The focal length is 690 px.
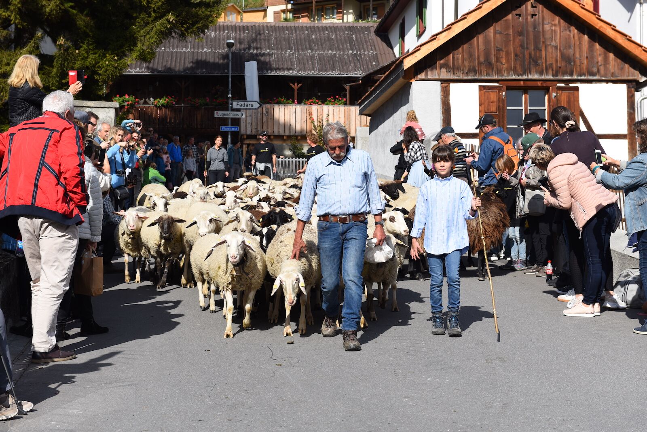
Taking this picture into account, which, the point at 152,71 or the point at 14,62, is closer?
the point at 14,62

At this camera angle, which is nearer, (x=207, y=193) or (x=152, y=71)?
(x=207, y=193)

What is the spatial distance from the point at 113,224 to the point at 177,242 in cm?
107

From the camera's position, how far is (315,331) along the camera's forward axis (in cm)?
705

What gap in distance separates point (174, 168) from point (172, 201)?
375 inches

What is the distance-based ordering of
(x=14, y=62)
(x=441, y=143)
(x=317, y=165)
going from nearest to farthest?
(x=317, y=165), (x=441, y=143), (x=14, y=62)

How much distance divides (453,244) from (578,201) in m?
1.71

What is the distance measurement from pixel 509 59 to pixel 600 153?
12145 mm

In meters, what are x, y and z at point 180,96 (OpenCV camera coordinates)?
(-7.97, -6.64, 38.31)

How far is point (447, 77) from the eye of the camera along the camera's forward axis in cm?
1878

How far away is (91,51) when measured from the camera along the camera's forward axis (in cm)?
2047

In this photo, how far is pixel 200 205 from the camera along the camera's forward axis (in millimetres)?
11148

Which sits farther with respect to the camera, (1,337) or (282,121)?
(282,121)

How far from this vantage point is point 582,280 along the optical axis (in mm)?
7809

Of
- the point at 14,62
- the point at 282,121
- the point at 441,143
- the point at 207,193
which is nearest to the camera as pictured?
the point at 441,143

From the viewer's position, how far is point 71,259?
19.0 feet

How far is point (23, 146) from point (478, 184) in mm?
7279

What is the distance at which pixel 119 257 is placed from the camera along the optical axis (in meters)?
12.8

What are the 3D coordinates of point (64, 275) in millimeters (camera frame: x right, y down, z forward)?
(-2153, 497, 5738)

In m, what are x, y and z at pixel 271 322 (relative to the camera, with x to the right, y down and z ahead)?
(-0.56, 1.16, 7.51)

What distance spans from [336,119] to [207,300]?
2692 centimetres

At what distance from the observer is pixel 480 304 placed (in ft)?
27.0

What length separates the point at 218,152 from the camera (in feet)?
64.6
